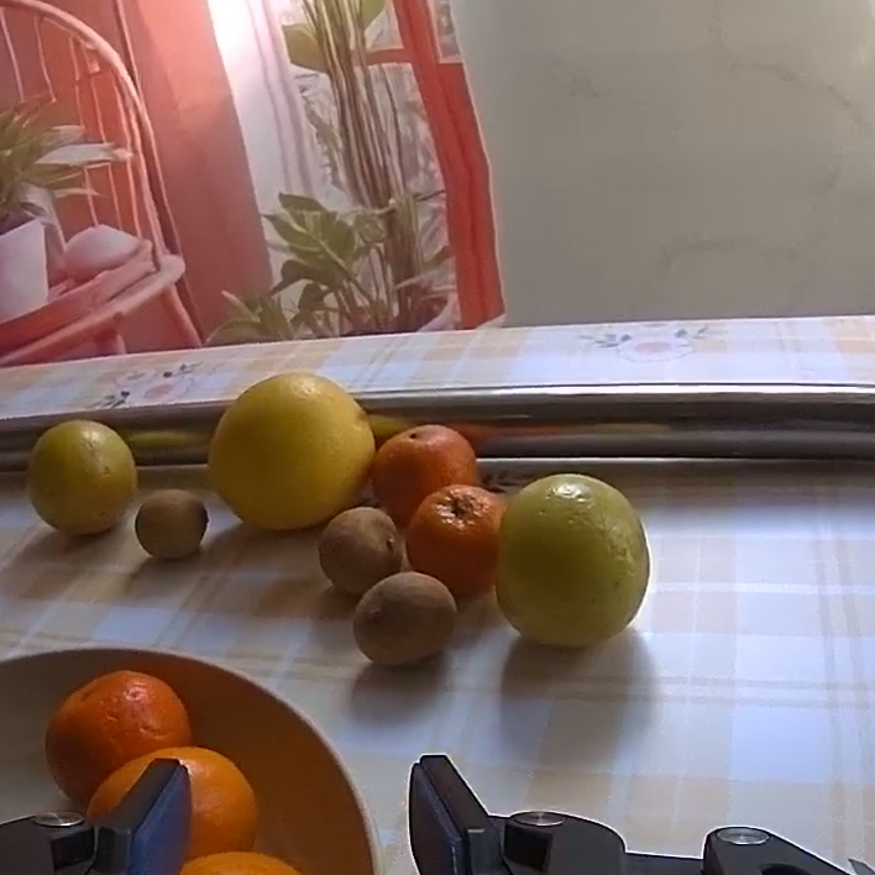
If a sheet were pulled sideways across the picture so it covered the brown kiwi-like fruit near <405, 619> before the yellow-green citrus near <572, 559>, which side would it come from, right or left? Left
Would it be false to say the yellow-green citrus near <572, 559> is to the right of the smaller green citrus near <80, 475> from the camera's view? No
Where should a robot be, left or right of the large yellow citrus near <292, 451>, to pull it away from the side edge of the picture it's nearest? Right
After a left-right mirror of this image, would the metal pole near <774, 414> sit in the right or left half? Left
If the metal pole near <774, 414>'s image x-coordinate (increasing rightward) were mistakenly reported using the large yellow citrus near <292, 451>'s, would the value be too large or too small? Too small
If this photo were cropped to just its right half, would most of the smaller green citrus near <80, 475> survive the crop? No
